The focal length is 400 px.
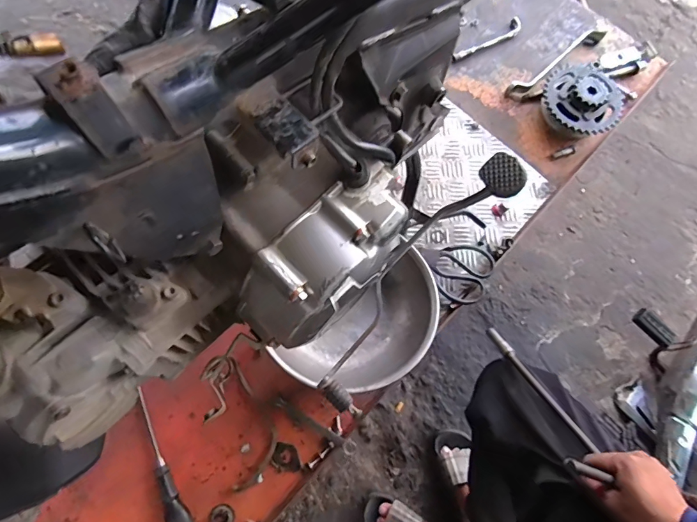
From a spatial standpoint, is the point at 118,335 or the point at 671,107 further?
the point at 671,107

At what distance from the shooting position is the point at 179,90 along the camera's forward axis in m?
0.207

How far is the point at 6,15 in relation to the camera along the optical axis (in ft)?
4.226

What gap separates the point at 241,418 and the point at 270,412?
0.044m

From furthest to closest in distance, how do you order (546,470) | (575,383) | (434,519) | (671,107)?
(671,107), (575,383), (434,519), (546,470)

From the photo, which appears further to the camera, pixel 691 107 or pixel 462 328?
pixel 691 107

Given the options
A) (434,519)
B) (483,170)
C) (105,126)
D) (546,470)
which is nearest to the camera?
(105,126)

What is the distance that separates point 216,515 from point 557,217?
112.5 cm

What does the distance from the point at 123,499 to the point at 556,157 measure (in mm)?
907

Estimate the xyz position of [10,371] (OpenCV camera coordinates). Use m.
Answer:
(-0.218, 0.072, 0.251)

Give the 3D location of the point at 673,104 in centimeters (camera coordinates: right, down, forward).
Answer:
(105.6, -50.9, 131.4)

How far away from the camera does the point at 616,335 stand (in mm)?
1082

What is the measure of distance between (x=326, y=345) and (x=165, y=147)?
0.445 metres

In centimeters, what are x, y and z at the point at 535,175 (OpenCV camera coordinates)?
(33.9, -15.6, 72.8)

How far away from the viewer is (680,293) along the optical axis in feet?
3.716

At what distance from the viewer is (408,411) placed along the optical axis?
3.333 ft

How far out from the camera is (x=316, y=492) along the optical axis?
0.948m

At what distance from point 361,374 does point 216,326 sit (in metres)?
0.287

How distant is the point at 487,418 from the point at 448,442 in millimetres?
394

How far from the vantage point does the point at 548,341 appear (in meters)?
1.071

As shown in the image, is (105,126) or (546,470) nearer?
(105,126)

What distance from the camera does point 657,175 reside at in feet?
4.086

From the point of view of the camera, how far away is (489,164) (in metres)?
0.344
